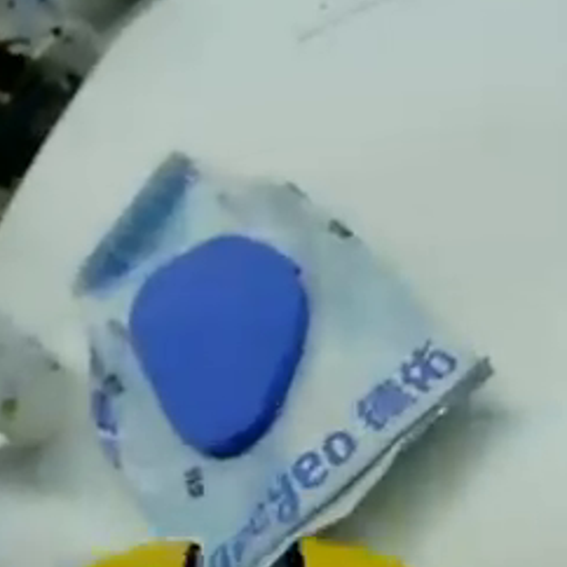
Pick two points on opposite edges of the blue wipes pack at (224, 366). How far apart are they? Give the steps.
Physical span ≈ 12.1 cm
Edge pixels: (118, 469), (356, 239)
Span in pixels = √((356 − 118)² + (469 − 239)²) = 331 px
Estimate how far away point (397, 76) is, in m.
0.218
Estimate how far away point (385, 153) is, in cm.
19.6
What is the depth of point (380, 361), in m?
0.132
